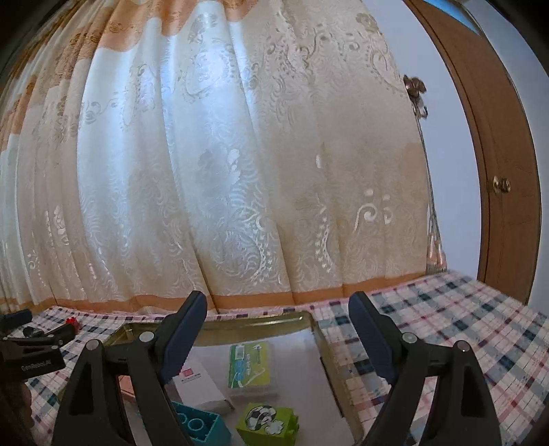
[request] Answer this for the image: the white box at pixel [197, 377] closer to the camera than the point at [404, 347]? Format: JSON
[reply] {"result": false}
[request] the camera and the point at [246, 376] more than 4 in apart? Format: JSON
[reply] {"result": true}
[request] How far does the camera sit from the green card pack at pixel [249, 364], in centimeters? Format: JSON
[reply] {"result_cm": 19.6}
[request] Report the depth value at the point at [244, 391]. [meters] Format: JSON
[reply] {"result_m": 0.160}
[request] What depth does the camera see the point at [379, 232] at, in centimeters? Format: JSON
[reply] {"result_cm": 34.9}
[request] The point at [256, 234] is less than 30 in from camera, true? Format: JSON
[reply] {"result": true}
